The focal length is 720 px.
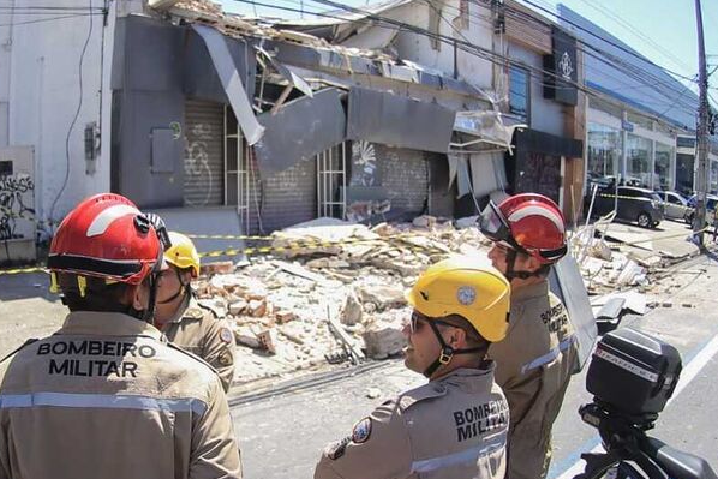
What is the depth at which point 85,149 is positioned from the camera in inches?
473

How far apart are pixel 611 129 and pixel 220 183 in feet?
107

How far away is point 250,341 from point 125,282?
6409mm

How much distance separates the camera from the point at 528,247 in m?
3.12

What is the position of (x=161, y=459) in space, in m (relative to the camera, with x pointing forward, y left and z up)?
(1.61, 0.46, -0.51)

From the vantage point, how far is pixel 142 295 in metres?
1.77

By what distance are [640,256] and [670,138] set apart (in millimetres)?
38764

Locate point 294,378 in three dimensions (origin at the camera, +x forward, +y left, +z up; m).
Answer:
(7.29, 0.67, -1.43)

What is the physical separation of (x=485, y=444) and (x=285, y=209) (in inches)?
557

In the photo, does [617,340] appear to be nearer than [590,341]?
Yes

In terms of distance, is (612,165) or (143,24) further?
(612,165)

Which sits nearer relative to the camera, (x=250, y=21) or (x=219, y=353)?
(x=219, y=353)

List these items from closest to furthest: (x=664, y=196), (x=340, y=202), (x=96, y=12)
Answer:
(x=96, y=12)
(x=340, y=202)
(x=664, y=196)

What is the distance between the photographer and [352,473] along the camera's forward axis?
6.33 feet

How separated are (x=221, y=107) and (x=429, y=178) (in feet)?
24.7

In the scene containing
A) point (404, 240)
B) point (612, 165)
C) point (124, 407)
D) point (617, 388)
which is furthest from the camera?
point (612, 165)

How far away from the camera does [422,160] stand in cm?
2007

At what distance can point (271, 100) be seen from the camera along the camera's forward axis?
1531cm

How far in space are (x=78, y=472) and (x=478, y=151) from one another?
20.8 meters

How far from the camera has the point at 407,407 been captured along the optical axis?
1.95 m

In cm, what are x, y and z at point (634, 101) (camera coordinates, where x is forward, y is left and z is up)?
(4462, -1572, 795)

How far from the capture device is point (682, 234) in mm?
27225

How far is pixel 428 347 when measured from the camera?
2.11 metres
